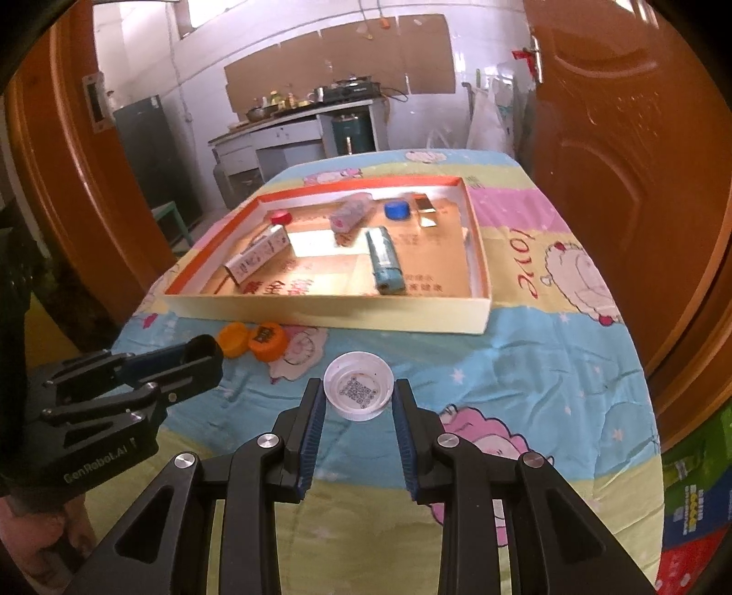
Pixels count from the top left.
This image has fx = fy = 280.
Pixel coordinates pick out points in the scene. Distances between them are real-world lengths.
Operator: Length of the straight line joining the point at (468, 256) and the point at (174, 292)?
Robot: Around 29.7 cm.
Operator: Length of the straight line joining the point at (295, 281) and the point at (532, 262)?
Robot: Around 22.4 cm.
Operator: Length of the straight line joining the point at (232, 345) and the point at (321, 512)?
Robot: Around 14.1 cm.
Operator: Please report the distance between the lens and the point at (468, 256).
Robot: That's 23.8 cm.
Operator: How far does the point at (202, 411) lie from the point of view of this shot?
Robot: 17.7 cm.
